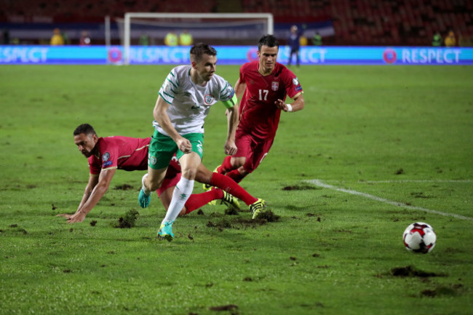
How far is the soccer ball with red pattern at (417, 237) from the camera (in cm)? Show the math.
Edges: (402, 237), (436, 237)
Physical size ≈ 28.9 cm
Apparent size = 436 - 402 = 34 px
Focal length ≈ 1330 px
Distance from the camera = focal length * physical size / apparent size = 1330 * 28.9 / 34 = 1130.5 cm
